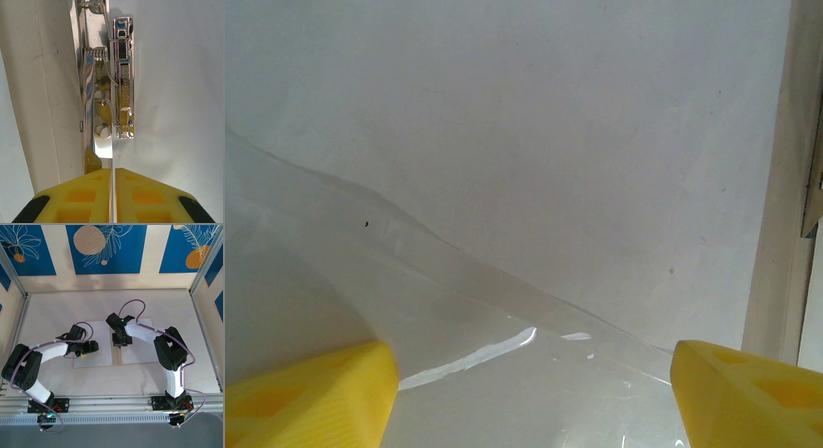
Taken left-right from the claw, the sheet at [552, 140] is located 0.6 cm to the right.
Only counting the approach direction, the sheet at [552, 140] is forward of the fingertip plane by 3.1 cm.
